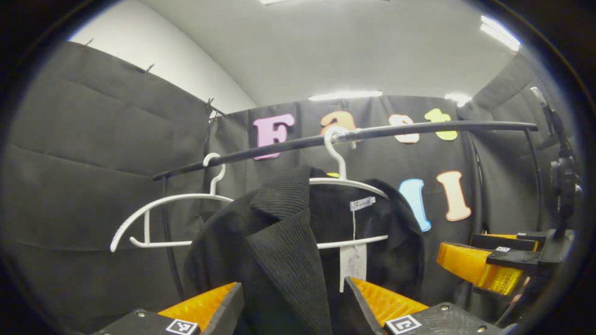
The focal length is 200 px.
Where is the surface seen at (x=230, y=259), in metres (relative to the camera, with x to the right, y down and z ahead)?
(-0.070, 0.108, 0.172)

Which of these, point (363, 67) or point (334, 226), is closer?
point (334, 226)

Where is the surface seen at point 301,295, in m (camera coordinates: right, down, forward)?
(0.004, 0.123, 0.133)

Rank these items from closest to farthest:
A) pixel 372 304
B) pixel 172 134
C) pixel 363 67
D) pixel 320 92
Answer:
pixel 372 304, pixel 172 134, pixel 363 67, pixel 320 92

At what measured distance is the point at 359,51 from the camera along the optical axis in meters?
1.877

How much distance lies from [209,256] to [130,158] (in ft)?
2.914

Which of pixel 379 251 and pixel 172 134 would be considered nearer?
pixel 379 251

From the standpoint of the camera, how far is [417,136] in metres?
1.054

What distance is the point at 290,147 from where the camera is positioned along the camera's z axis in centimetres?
33.4

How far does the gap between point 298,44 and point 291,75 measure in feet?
2.011

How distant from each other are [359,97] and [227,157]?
1.212 meters

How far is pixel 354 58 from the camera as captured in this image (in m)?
2.016

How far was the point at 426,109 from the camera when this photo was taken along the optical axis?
3.711 feet

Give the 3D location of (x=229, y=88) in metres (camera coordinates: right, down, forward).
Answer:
(-0.880, -1.203, 2.276)

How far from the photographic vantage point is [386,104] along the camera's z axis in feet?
3.968

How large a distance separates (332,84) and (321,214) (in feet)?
8.983

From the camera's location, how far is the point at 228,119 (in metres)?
1.413

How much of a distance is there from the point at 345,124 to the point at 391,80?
183.2 cm

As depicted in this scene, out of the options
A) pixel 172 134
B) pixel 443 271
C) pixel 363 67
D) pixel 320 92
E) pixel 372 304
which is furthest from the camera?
pixel 320 92

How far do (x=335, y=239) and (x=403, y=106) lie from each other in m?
1.283

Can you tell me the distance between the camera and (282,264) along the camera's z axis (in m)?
0.147

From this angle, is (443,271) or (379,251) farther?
(443,271)

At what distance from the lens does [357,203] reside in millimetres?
311
